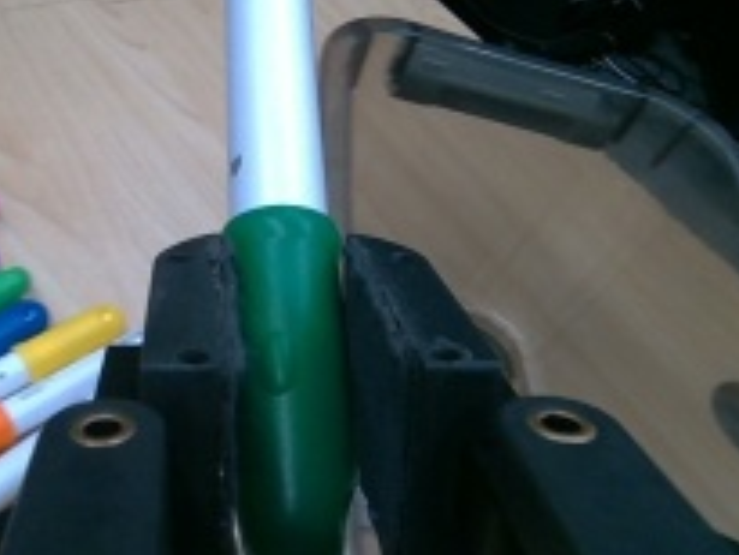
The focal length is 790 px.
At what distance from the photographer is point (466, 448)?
7.8cm

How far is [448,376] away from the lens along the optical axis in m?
0.075

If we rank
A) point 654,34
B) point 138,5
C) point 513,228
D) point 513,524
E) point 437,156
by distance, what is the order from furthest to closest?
point 654,34 → point 138,5 → point 513,228 → point 437,156 → point 513,524

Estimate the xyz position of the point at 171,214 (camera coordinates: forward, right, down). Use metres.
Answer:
(0.366, -0.095, -0.030)

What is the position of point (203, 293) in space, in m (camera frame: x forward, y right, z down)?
(0.087, -0.019, 0.002)

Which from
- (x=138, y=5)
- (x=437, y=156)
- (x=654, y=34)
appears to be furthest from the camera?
(x=654, y=34)

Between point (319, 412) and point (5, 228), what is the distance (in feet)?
0.927

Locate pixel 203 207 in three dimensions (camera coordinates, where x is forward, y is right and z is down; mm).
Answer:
(376, -81, -34)

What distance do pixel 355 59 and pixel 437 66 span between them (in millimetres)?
35

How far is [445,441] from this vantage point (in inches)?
3.04

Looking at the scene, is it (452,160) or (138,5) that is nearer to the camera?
(452,160)

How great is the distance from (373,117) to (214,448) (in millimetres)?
254

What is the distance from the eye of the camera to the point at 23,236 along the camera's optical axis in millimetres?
326

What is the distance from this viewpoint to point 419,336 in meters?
0.079

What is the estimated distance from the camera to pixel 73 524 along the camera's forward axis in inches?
2.16

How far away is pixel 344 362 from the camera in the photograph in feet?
0.318

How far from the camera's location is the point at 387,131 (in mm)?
321

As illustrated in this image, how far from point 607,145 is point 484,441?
11.03 inches

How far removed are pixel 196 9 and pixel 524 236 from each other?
25.6 cm

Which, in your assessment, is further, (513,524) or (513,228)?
(513,228)

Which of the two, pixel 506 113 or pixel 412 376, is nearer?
pixel 412 376

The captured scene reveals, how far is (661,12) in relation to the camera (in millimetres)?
2065

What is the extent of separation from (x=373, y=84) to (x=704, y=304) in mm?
146
